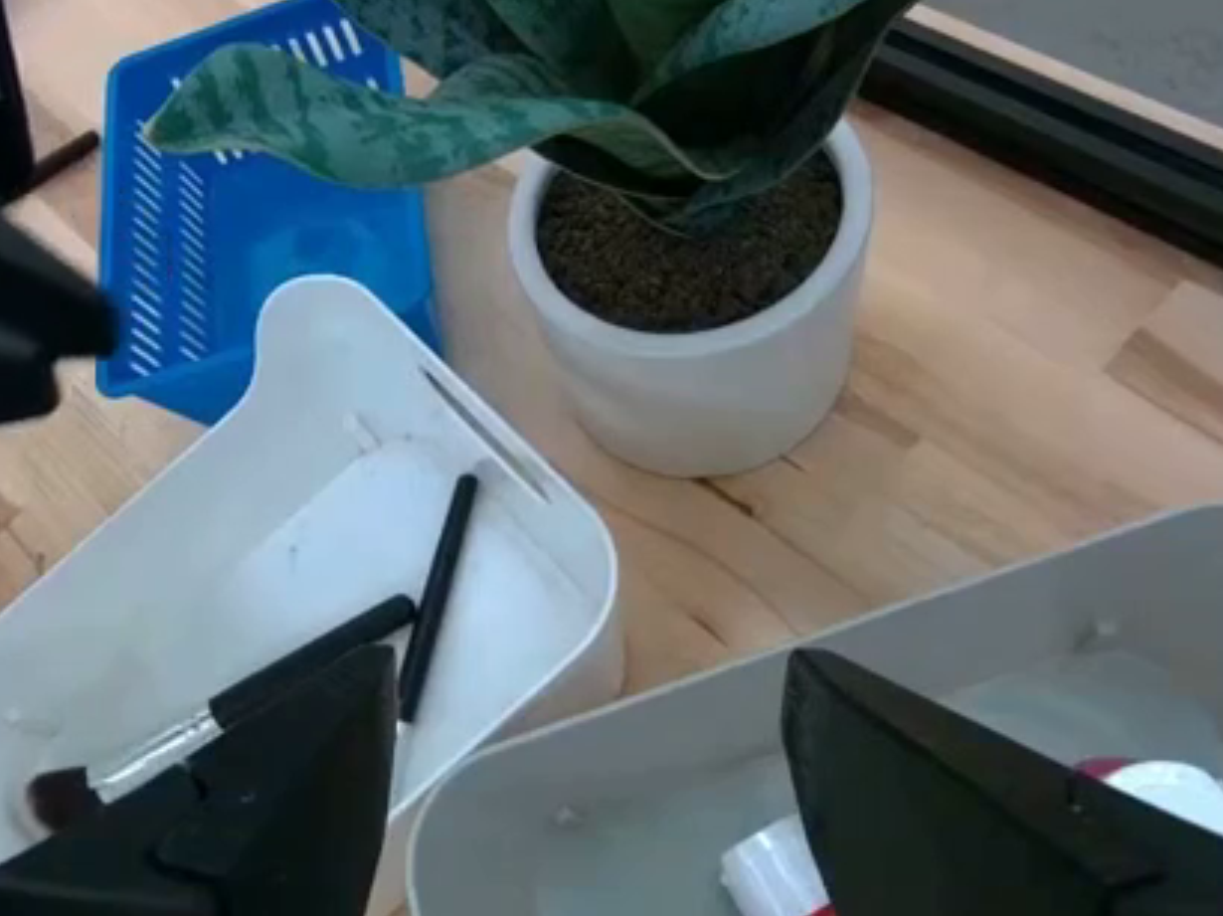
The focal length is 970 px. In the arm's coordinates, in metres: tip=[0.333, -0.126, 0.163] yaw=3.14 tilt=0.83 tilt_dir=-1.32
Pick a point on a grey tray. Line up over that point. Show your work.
Grey tray: pixel (1218, 625)
Spot straight below the gripper: (709, 851)
Offset right in the image ≈ 0.120 m
Offset up in the image ≈ 0.042 m
Image right, in the arm's axes = (cos(yaw), sin(yaw)) = (cos(3.14), sin(3.14)) = (-1.000, 0.002)
Image up, in the arm's axes = (-sin(yaw), cos(yaw)) = (-0.002, -1.000)
Move = offset right × image right + offset up × image up = 0.120 × (-1.000, 0.002) + 0.042 × (-0.002, -1.000) = (-0.120, -0.042) m
New position = tip + move = (0.333, -0.126) + (-0.120, -0.042) = (0.213, -0.168) m
Length of the move = √((-0.120)² + (-0.042)²) = 0.127 m
Lined up already (within 0.02 m)? 0.127 ≥ 0.02, so no
